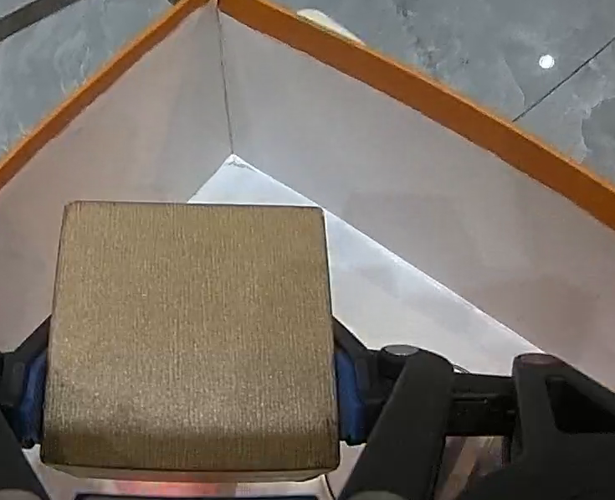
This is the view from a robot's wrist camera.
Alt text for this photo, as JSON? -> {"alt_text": "A gripper holding a tan, box-shaped object over a white-lined open container with an orange rim, on a grey tiled floor."}
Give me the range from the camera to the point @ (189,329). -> I'd estimate 11.6 cm.
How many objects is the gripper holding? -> The gripper is holding one object.
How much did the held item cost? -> The photo doesn't show its price, so I can't tell.
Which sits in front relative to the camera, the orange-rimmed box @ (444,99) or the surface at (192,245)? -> It's the surface at (192,245).
